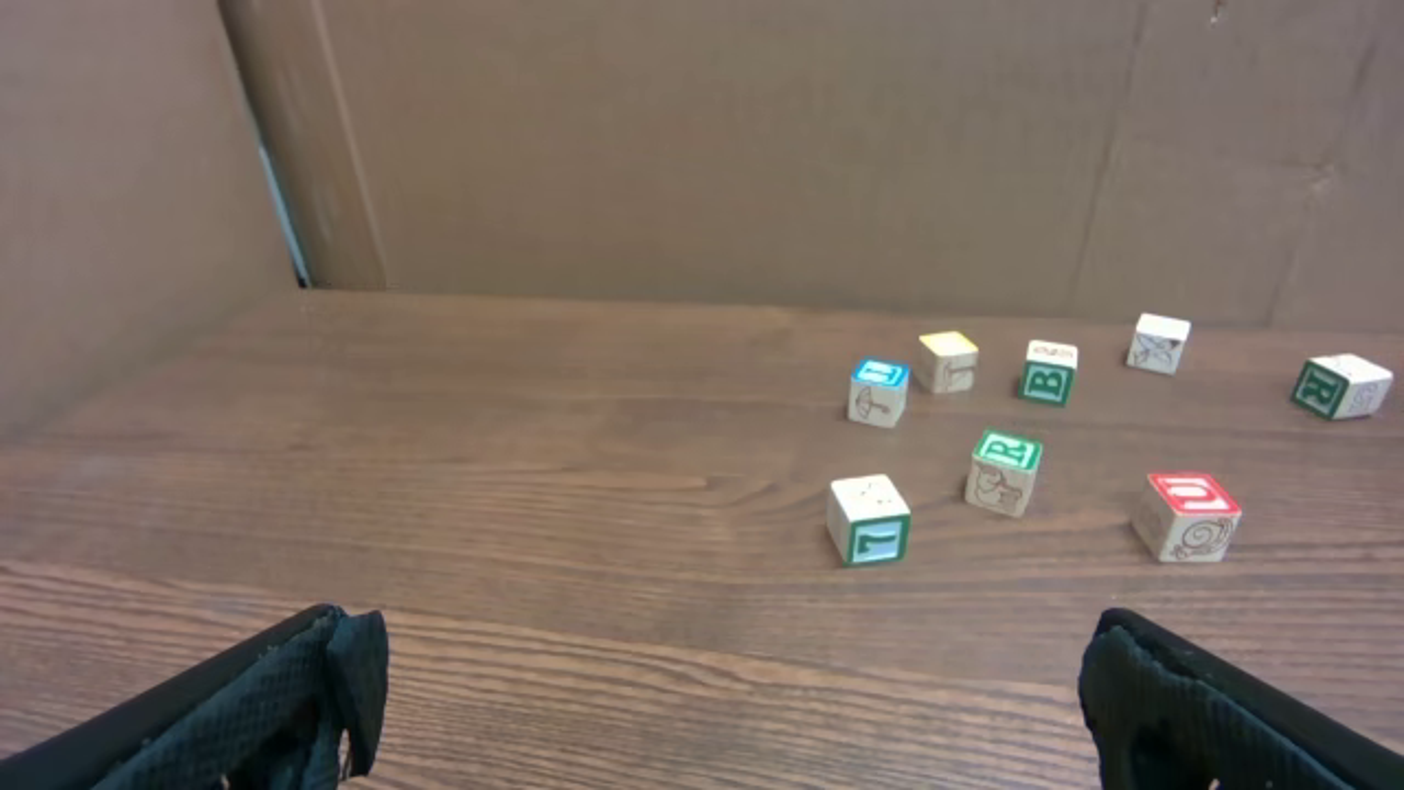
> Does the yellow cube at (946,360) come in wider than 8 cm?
nope
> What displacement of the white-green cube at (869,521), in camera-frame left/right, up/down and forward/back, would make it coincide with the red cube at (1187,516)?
14.6 cm to the right, 0.3 cm up and 0.7 cm back
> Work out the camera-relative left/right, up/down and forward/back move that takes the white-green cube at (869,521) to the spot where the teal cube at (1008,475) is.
7.8 cm to the right, 1.8 cm up and 2.9 cm forward
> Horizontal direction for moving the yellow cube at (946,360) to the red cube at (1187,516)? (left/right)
right
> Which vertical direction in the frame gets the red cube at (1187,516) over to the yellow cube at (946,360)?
up
